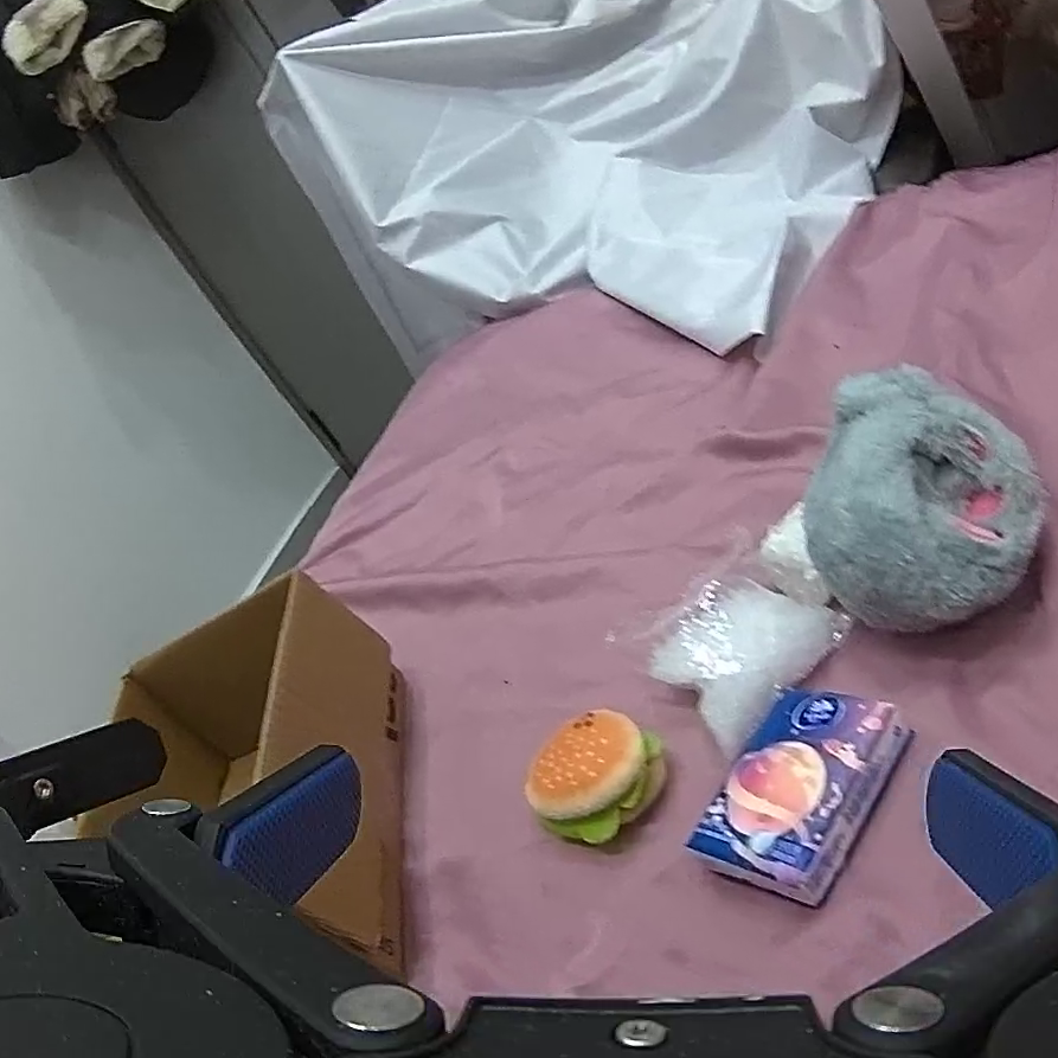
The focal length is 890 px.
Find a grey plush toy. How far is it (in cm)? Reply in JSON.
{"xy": [922, 494], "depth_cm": 29.3}
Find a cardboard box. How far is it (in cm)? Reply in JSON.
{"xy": [283, 677], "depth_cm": 37.2}
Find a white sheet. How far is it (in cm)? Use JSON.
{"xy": [520, 130], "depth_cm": 83.0}
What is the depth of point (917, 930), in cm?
24.1
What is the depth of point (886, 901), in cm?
25.4
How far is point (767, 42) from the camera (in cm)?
67.7
